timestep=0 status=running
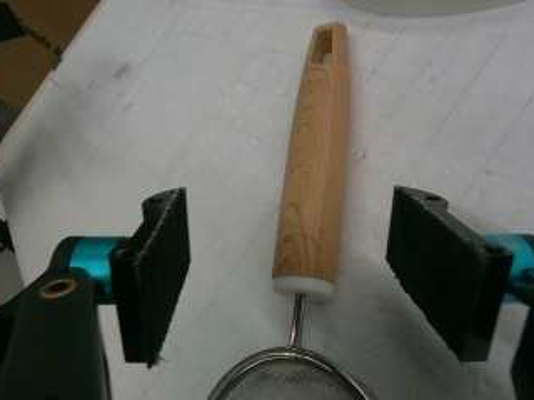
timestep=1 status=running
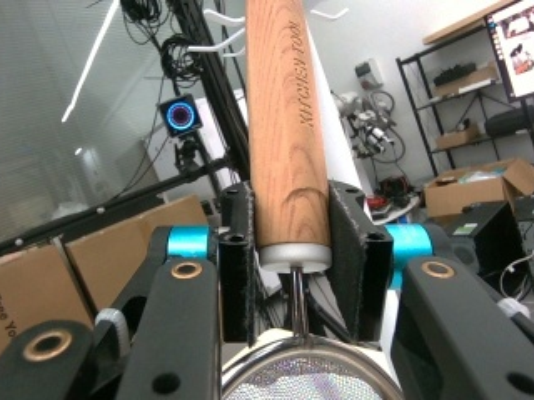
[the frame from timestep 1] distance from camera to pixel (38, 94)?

2.555 m

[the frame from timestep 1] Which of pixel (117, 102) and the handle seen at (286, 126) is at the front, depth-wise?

the handle seen at (286, 126)

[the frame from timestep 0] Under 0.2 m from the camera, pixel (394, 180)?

yes

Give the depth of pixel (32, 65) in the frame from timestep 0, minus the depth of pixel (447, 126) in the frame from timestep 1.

-1.230 m

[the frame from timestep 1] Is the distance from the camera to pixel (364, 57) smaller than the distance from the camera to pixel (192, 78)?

no

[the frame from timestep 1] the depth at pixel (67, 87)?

2.654 m

